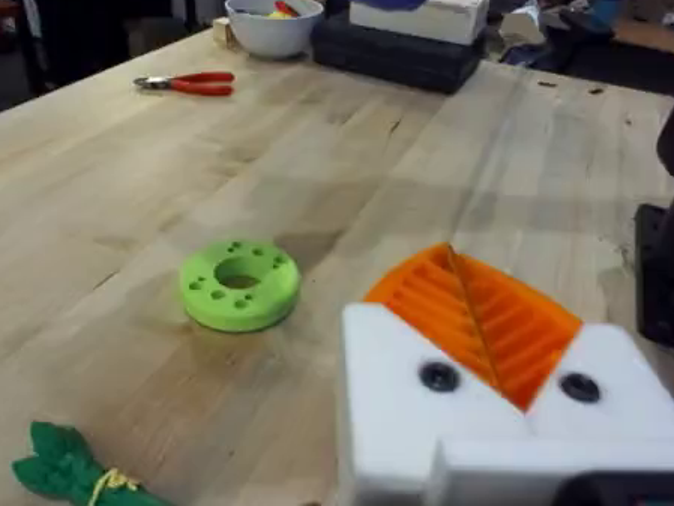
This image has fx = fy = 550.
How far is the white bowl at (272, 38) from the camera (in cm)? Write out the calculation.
Physical span ≈ 12.2 cm
Opposite edges: (231, 25), (312, 25)
Span in the image = 312 - 231 = 81 px
Distance = focal length * physical span / span in the image = 550 * 12.2 / 81 = 82.8 cm
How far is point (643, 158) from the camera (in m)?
0.649
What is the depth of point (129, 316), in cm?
39.5
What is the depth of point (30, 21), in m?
2.655
